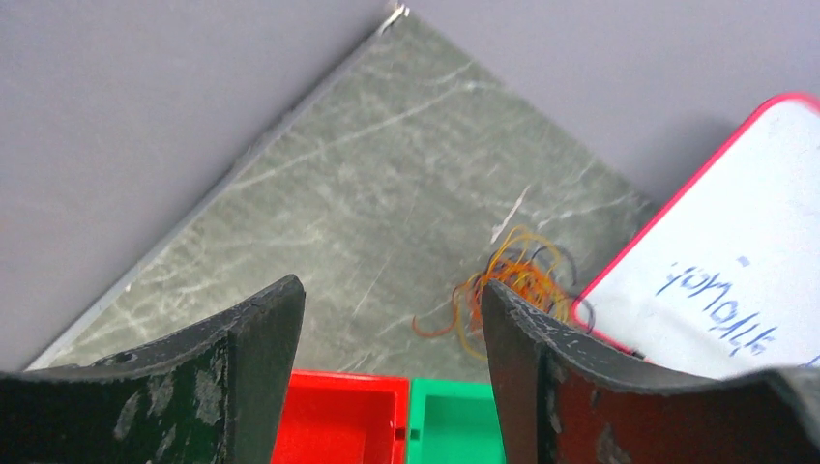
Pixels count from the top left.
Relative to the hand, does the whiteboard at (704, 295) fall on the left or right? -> Hmm, right.
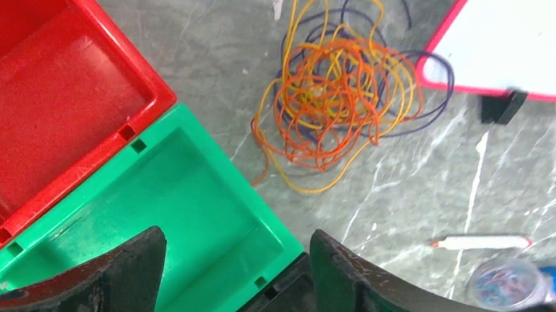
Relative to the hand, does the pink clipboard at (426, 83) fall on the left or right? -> Hmm, right.
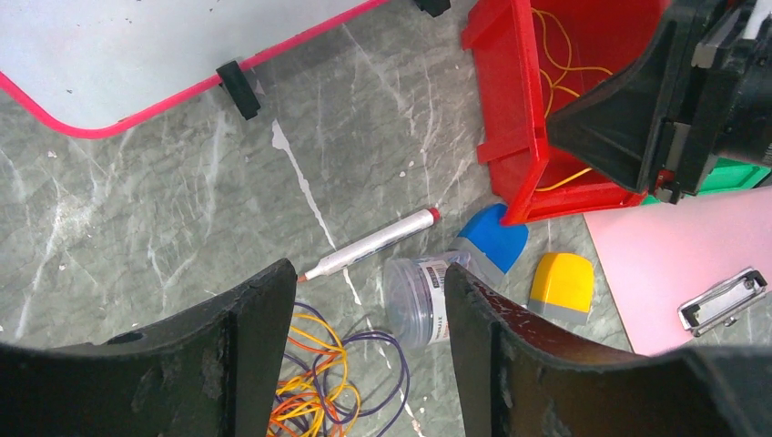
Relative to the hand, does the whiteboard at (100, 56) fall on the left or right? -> Hmm, left.
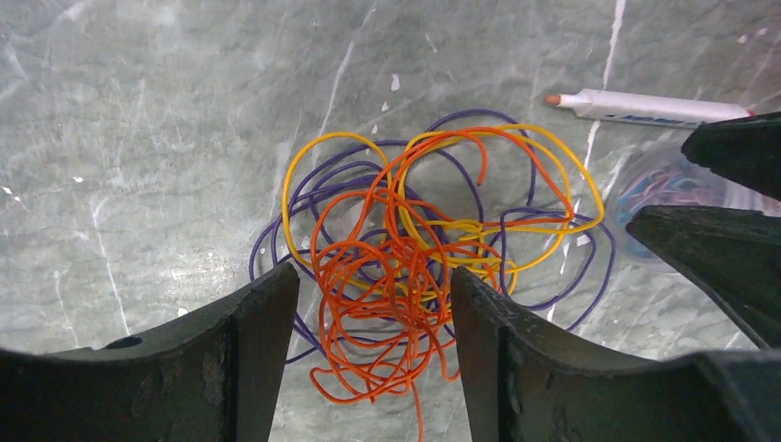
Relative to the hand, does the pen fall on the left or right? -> Hmm, right.
